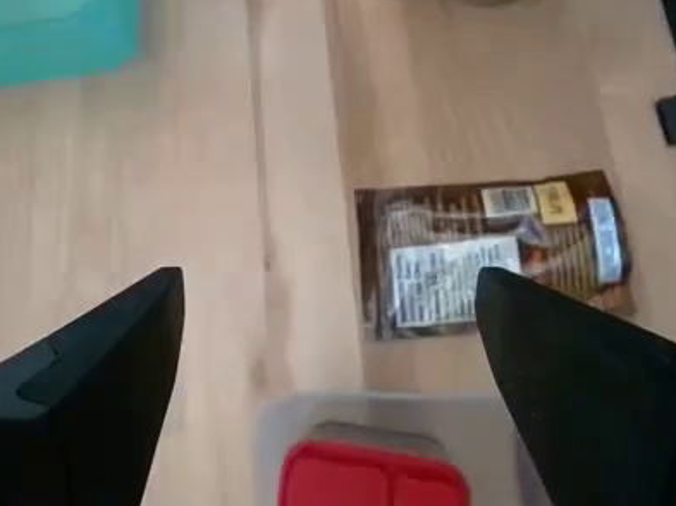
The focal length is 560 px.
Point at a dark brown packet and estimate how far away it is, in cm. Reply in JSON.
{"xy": [496, 245], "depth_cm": 27.4}
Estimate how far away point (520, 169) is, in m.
0.29
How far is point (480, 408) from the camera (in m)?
0.27
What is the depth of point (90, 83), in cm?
35.6
